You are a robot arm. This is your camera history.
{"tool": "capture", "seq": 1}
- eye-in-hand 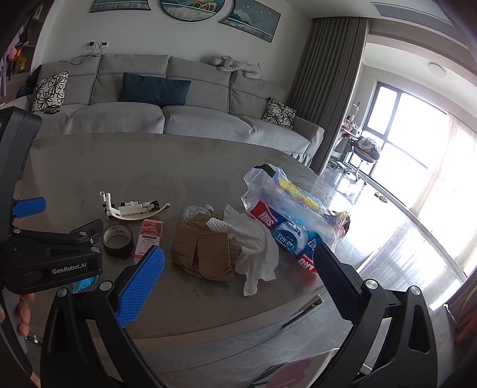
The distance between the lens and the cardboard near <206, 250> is 214 mm.
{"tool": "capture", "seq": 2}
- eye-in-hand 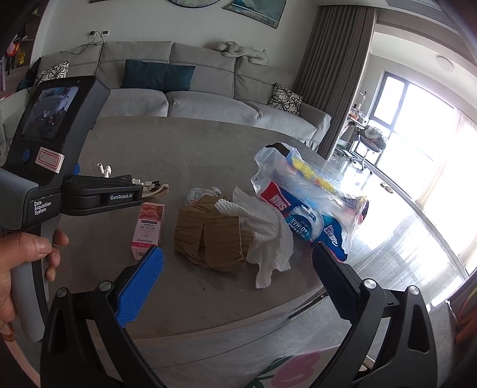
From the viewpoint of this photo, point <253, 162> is 467 mm away.
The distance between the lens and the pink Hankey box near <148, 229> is 185 mm.
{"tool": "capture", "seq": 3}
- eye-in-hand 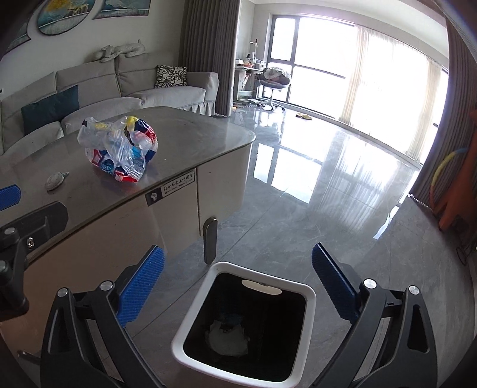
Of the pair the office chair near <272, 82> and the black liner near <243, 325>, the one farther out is the office chair.
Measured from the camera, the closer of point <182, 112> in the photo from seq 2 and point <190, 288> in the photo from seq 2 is point <190, 288> in the photo from seq 2.
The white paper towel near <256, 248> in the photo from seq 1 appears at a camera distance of 254 mm.
